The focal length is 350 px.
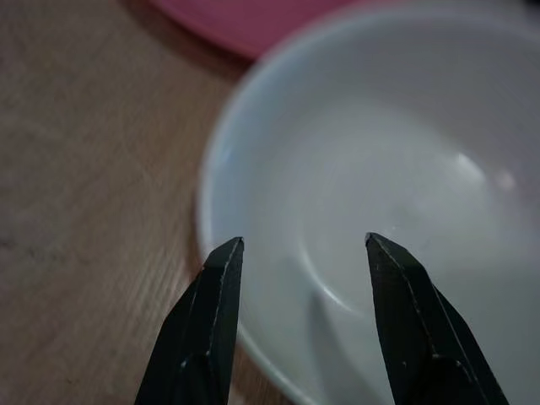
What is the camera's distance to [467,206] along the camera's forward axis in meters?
0.157

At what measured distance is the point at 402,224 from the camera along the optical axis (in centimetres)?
14.8

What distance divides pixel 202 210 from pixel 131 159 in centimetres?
5.0

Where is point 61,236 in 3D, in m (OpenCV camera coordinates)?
(-0.084, 0.013, 0.133)

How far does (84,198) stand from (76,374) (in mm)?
65

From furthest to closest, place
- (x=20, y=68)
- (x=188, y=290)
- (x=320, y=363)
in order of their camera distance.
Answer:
1. (x=20, y=68)
2. (x=320, y=363)
3. (x=188, y=290)

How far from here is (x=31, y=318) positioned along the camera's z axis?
0.120 metres

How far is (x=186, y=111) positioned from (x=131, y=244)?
0.238 ft

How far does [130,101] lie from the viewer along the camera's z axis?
16.5cm

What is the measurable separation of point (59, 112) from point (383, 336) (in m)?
0.159

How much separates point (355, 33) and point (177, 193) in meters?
0.098

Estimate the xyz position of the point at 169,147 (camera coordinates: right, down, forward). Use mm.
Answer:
(-50, -26, 161)

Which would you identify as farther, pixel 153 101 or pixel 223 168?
pixel 153 101

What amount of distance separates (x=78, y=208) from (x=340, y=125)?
11.7cm

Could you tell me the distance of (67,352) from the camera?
119 mm

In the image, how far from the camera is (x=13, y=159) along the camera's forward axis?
0.137 m

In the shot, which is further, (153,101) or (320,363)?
(153,101)

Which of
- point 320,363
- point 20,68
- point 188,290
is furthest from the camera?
point 20,68

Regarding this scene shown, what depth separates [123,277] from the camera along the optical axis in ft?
0.432

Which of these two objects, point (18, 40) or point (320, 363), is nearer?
point (320, 363)

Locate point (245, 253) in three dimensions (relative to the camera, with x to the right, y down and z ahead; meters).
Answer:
(-0.012, 0.021, 0.139)

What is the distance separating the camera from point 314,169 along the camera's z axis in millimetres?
155

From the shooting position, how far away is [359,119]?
0.157m
